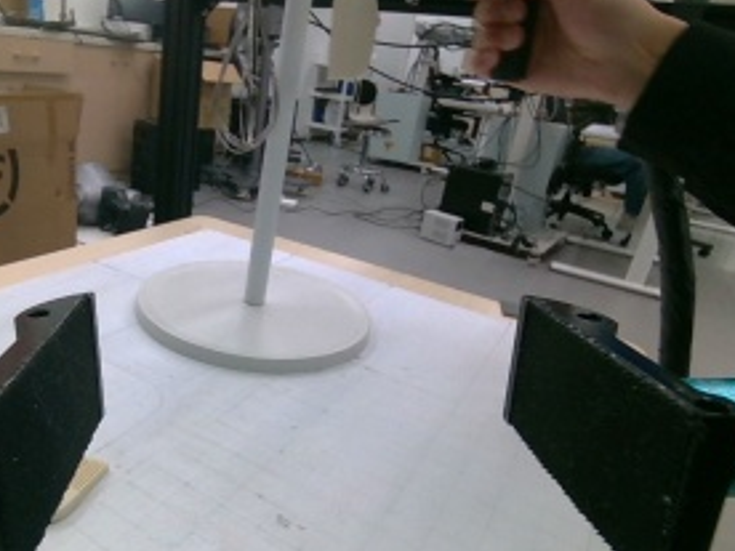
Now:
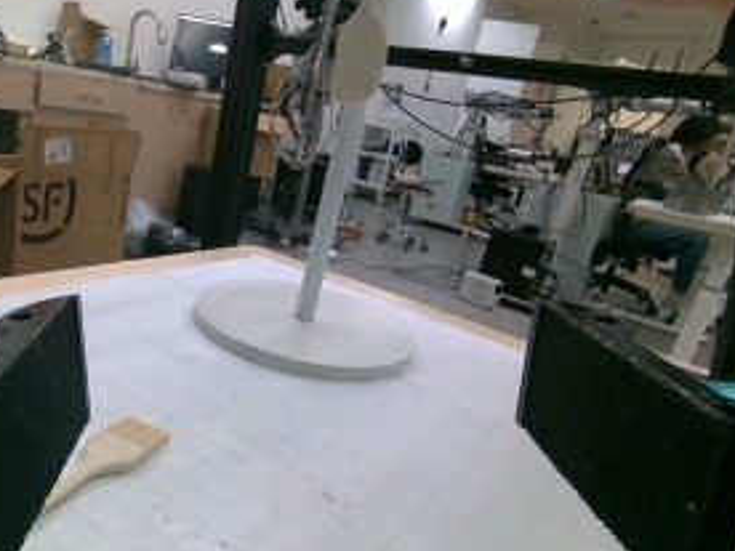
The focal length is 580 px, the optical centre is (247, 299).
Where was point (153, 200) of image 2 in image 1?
[103, 163]
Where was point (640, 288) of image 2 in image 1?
[595, 213]
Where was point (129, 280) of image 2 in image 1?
[66, 276]
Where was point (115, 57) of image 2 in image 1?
[48, 10]
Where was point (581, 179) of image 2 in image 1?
[535, 109]
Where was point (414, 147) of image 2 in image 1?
[368, 86]
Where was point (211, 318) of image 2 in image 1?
[154, 314]
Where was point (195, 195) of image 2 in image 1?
[147, 155]
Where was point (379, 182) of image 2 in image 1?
[335, 123]
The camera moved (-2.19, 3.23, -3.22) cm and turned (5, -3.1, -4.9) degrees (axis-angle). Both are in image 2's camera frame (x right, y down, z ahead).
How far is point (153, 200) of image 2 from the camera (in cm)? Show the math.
In image 1: (103, 163)
Lens distortion: small
Without the rotation = (103, 163) rotated by (-5, 3.1, 4.9) degrees = (148, 207)
Shift in y = 207 - 200 = 7 px, too small to triangulate
Depth ~ 346.5 cm
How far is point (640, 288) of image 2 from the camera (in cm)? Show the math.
In image 1: (595, 213)
Lens distortion: small
Without the rotation = (595, 213) rotated by (-5, 3.1, 4.9) degrees = (641, 294)
Shift in y = 294 - 288 = 6 px, too small to triangulate
Depth ~ 338.1 cm
